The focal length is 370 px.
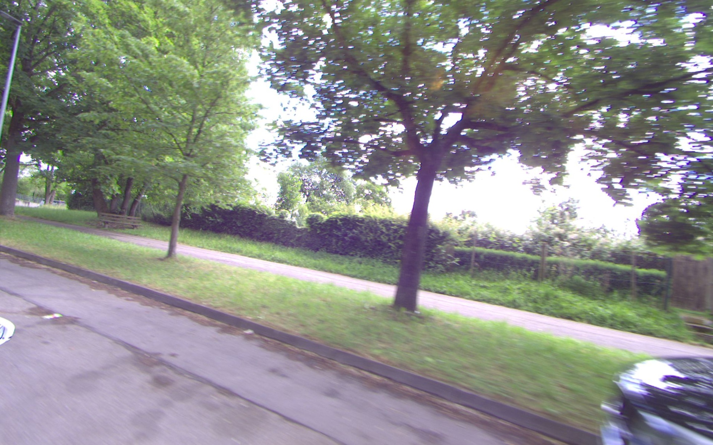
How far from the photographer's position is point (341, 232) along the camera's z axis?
16.7 meters

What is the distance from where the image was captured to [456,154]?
262 inches

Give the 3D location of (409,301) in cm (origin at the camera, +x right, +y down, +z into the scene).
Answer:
(88, 115, 631)

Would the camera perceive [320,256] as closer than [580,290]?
No

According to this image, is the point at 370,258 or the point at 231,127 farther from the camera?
the point at 370,258

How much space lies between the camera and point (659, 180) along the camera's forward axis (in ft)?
20.1

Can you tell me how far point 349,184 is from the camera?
126 ft

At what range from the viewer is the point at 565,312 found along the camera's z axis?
1065cm

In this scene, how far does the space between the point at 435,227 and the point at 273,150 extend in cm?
837

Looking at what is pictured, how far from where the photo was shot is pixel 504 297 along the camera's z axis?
38.7 ft

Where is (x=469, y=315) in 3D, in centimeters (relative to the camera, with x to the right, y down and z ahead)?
(271, 194, 889)

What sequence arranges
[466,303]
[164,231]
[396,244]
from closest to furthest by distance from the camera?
1. [466,303]
2. [396,244]
3. [164,231]

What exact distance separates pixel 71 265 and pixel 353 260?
10.0 meters

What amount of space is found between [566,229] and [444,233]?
4.76 m

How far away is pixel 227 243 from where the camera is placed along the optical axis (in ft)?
59.5

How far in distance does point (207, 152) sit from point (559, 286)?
36.9 ft

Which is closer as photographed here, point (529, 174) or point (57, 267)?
point (57, 267)

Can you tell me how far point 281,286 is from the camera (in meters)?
7.82

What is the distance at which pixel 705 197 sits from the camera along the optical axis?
5.97 meters

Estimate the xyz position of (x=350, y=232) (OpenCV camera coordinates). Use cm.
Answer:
(-33, -1, 1638)

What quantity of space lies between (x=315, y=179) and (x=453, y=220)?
2225 centimetres

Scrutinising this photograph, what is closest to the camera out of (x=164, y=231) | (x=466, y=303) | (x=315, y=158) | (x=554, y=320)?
(x=315, y=158)

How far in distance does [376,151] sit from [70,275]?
6402 mm
